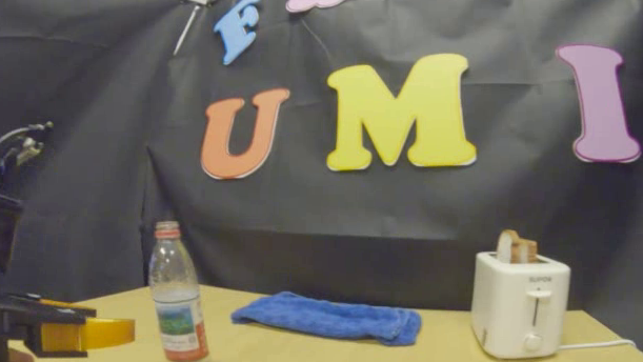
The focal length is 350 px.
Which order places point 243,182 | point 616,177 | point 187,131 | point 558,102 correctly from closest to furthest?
1. point 616,177
2. point 558,102
3. point 243,182
4. point 187,131

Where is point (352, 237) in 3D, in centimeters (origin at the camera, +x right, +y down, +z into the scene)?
(6.8, 14.3, 74.4)

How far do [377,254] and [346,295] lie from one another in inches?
5.36

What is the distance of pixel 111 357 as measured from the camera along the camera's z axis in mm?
374

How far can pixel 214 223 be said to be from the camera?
94.9cm

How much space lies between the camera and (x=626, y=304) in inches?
16.60

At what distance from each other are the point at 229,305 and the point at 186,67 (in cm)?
107.6

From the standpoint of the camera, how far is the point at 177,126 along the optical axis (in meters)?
1.144

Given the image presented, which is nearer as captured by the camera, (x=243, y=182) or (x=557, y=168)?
(x=557, y=168)

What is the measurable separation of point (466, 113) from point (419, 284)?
439 millimetres

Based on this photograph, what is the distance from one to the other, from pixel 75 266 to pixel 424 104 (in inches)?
46.66

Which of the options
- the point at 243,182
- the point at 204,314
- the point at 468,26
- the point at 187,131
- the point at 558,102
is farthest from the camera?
the point at 187,131

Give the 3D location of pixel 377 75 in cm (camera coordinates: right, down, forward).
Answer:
(13.4, -31.1, 81.6)

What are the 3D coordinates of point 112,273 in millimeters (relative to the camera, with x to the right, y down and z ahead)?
(-737, 318, 957)

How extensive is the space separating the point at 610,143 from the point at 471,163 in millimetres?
304

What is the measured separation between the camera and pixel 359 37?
87.1 centimetres

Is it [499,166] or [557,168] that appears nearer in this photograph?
[557,168]

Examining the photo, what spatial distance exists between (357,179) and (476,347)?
488mm

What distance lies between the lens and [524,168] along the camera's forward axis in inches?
22.81

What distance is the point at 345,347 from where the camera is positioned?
478mm

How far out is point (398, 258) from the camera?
68.8 centimetres

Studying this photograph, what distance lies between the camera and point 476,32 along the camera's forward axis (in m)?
0.696

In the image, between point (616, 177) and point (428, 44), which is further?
point (428, 44)
